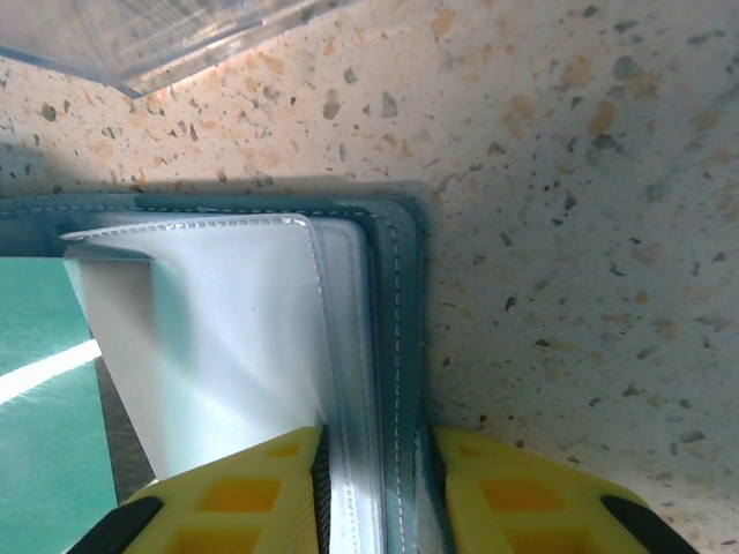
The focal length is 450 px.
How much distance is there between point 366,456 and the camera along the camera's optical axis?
9.4cm

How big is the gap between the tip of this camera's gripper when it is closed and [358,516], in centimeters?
2.0

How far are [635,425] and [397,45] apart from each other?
2.91 inches

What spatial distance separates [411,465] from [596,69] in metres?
0.078

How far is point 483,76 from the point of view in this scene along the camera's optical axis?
0.214 feet

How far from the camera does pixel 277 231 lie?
0.260 feet

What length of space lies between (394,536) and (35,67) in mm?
124

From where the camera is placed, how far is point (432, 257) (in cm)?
7.8

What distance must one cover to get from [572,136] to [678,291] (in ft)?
0.094

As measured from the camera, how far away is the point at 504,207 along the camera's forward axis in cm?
7.1

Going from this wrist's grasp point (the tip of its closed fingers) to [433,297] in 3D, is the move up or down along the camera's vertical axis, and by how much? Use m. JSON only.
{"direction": "up", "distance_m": 0.032}

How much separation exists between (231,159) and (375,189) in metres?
0.028

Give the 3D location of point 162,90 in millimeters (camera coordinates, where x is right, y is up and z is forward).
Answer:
(-38, 35, 82)

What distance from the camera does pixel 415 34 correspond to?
6.6 centimetres

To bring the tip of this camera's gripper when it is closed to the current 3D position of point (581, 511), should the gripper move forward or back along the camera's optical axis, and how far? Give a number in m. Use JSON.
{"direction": "back", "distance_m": 0.035}

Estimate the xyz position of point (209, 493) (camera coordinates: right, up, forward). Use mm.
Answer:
(-24, -31, 66)

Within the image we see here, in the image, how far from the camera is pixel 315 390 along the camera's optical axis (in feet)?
0.298

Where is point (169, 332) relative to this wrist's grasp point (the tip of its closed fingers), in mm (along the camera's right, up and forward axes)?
(-46, 23, 7)

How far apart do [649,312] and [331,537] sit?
0.083m

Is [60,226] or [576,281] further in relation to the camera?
[60,226]

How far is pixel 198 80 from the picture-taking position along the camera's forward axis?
79 mm

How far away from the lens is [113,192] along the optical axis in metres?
0.094

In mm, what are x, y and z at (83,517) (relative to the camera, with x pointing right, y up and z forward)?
(-74, -61, 116)

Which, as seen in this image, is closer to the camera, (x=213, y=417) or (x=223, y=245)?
(x=223, y=245)

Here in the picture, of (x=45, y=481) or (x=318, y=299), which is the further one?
(x=45, y=481)
